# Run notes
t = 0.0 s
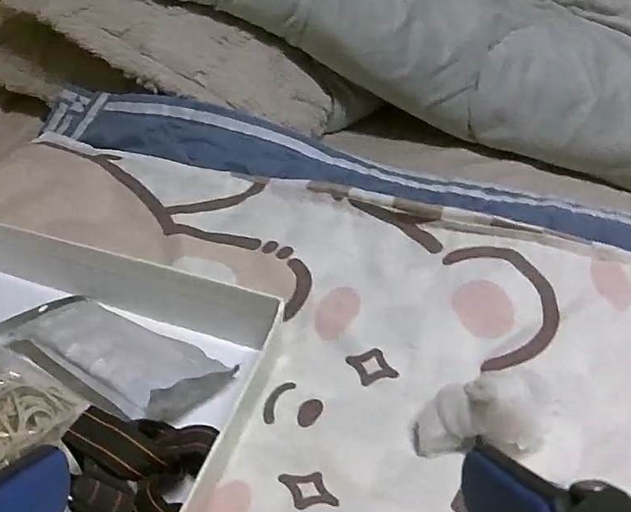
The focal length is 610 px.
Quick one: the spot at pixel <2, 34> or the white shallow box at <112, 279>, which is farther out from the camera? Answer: The spot at pixel <2, 34>.
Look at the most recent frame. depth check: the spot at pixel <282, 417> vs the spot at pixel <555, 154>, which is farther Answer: The spot at pixel <555, 154>.
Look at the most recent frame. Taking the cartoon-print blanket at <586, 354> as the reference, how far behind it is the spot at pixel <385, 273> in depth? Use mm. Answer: 75 mm.
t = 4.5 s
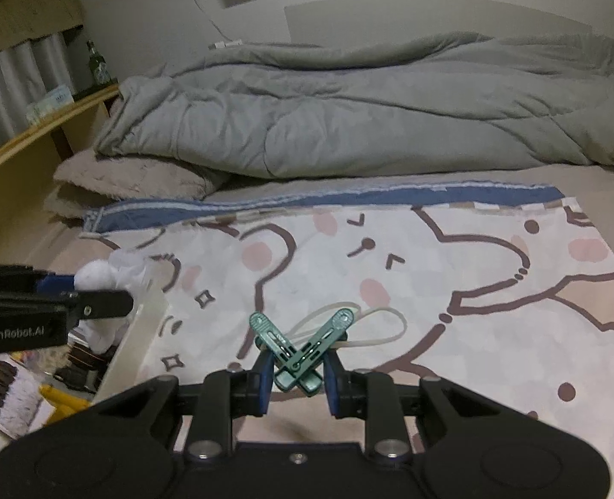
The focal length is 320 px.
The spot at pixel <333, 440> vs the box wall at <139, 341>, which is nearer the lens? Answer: The spot at pixel <333, 440>.
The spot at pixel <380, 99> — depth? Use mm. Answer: 600 mm.
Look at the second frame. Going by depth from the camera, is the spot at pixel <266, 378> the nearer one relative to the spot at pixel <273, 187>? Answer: Yes.
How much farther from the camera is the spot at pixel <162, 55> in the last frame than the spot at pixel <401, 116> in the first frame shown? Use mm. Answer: 288 mm.
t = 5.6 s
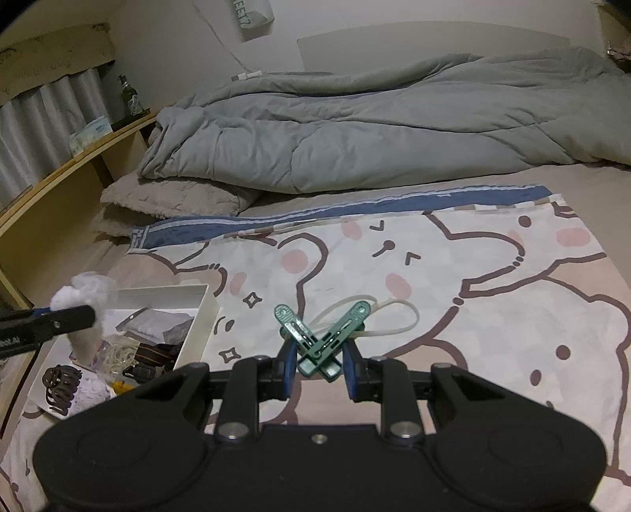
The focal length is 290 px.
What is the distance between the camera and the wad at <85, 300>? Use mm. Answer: 183 mm.
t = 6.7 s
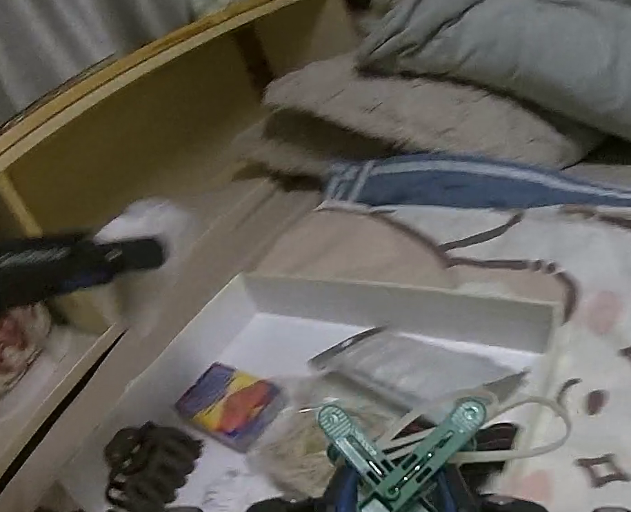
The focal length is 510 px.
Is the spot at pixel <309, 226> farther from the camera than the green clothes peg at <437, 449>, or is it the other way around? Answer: The spot at pixel <309, 226>.
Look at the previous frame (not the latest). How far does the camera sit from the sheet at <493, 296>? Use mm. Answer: 333 mm.
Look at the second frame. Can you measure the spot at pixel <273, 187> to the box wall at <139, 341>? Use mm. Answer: 421 mm.
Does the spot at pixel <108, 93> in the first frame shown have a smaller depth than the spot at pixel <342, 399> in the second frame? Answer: No.
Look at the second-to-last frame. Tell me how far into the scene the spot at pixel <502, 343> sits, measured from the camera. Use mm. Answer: 282 mm.
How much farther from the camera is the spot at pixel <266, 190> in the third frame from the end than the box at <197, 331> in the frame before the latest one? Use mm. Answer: 274 mm.
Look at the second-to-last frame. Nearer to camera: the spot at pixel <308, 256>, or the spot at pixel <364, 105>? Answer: The spot at pixel <308, 256>.
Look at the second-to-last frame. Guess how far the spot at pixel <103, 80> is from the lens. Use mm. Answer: 898 mm.
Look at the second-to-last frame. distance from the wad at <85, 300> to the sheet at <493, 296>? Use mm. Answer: 442 mm.
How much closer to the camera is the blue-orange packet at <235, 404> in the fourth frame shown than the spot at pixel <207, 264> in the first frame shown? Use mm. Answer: 70 mm.
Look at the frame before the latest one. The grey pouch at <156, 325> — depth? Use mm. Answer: 409 mm.
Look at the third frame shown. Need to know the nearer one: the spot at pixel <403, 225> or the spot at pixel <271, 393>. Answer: The spot at pixel <271, 393>.
